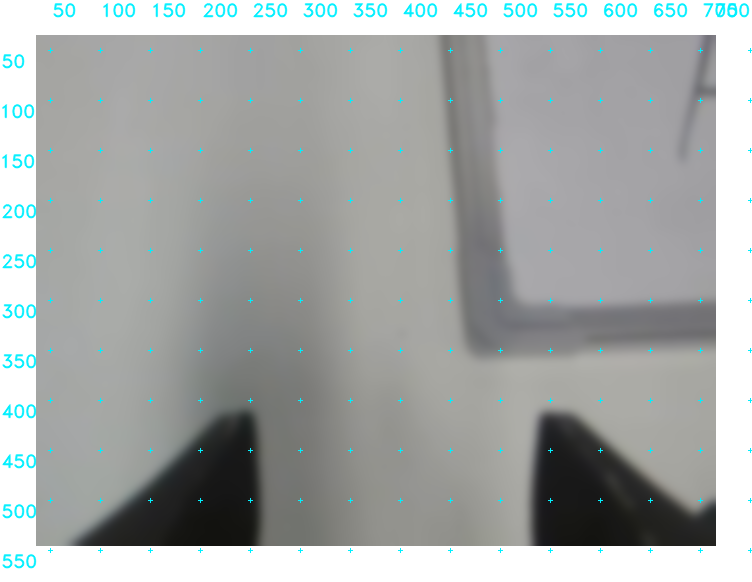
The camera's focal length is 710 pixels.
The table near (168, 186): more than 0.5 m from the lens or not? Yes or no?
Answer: No.
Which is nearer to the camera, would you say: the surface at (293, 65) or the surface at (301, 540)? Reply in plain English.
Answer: Should be the surface at (301, 540).
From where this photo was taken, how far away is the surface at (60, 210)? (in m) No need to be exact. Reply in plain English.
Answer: Close to 0.35 m.
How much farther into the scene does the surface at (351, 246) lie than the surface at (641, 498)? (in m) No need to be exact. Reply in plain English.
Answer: About 0.25 m.
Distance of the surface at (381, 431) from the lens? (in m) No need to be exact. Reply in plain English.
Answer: Close to 0.31 m.
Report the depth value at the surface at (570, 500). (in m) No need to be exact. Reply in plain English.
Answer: I'd say 0.10 m.
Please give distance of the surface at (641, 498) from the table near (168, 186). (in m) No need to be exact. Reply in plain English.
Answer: About 0.30 m.
